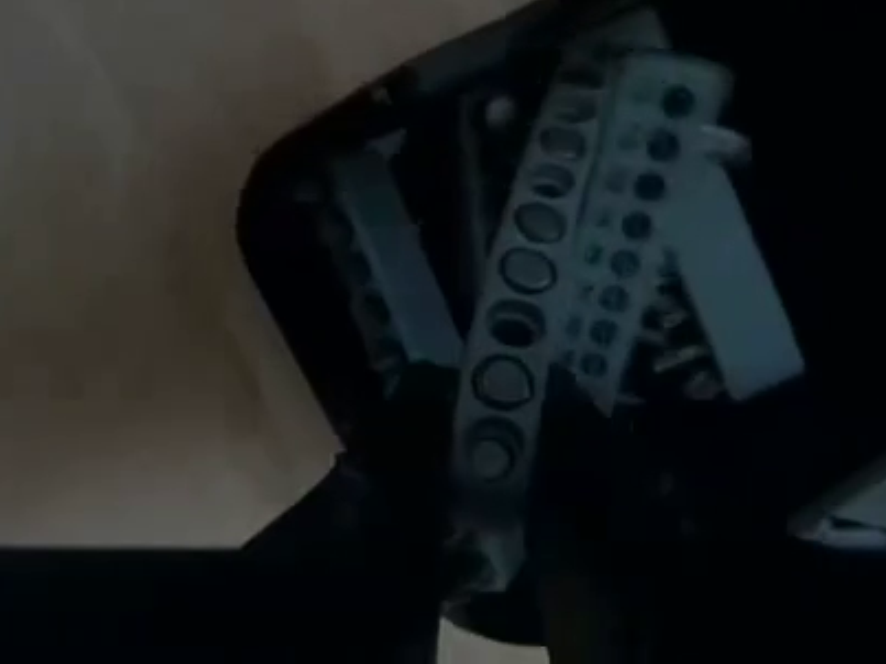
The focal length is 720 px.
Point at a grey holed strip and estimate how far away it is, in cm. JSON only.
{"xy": [612, 157], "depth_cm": 10.8}
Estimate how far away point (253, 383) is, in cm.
14.3
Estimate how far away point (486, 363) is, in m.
0.10
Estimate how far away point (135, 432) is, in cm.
12.9
